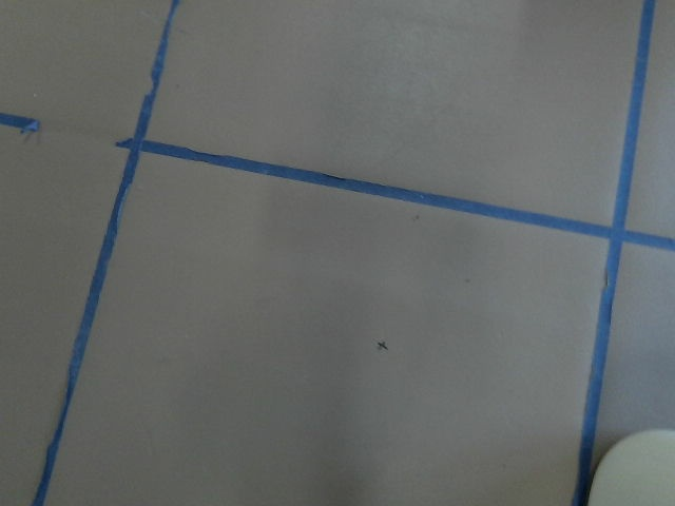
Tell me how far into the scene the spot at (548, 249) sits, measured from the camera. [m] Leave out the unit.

0.390

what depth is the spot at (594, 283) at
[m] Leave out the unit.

0.386

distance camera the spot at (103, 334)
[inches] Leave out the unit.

15.6

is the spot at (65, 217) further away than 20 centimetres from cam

yes

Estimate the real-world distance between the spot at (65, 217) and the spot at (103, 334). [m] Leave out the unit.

0.105

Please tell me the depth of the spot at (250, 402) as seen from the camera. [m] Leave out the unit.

0.385

